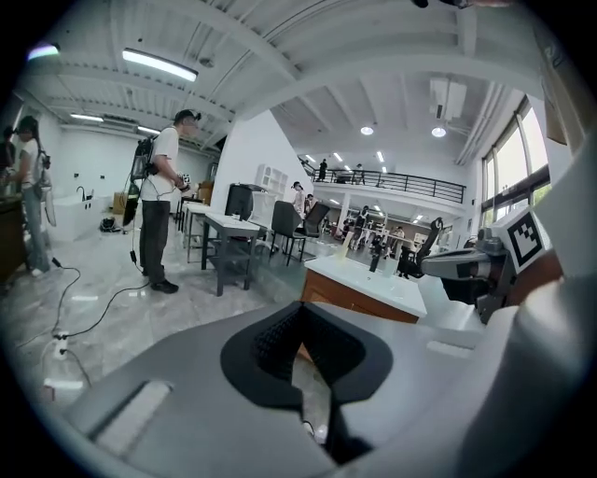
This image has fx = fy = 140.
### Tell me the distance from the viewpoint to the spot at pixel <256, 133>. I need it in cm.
About 302.1 cm.

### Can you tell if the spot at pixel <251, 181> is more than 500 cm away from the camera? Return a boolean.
False

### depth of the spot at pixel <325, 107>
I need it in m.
Around 5.065 m.

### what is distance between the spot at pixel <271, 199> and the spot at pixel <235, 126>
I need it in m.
1.801 m

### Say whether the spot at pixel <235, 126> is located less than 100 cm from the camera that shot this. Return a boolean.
False

